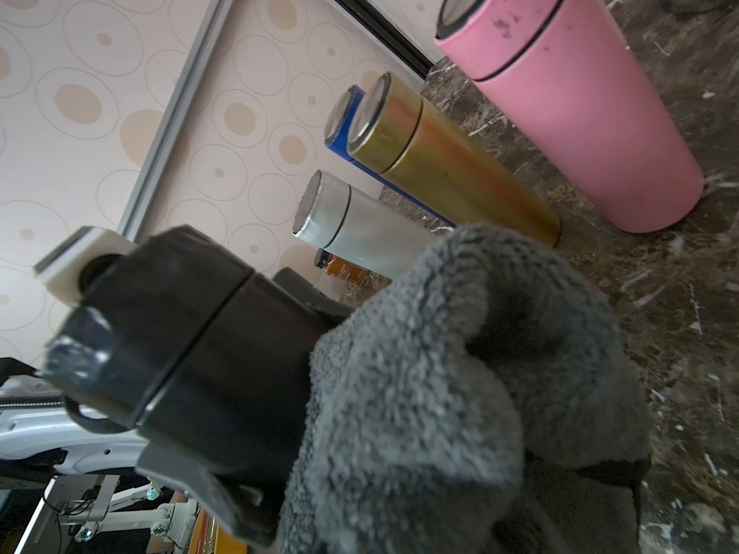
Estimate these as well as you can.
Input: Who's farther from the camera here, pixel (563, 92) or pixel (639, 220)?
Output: Pixel (639, 220).
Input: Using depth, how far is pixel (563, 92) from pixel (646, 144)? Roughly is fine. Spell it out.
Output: Seventy-five millimetres.
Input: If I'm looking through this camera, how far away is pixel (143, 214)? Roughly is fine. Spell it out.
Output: Six hundred three millimetres.
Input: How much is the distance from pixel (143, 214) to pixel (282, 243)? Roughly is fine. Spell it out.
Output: Two hundred fifty-five millimetres.
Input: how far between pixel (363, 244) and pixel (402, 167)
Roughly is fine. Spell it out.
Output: Eighty-two millimetres.
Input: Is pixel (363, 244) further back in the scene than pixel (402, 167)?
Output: Yes.
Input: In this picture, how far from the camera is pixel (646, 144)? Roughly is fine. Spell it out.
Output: One hundred seventy-nine millimetres.
